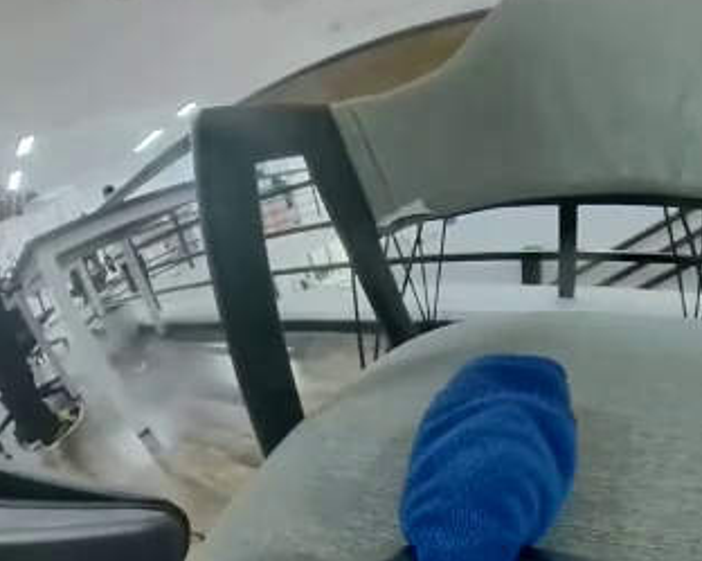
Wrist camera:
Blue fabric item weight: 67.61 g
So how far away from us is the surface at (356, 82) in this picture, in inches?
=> Approximately 21.5 inches.
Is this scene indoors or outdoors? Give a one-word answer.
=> Indoors
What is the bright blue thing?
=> It is a bunched-up piece of blue fabric.
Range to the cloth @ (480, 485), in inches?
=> Approximately 3.2 inches.
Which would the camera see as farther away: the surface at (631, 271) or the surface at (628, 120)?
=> The surface at (631, 271).
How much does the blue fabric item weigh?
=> 67.61 g
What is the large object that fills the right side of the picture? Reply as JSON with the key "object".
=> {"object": "chair"}
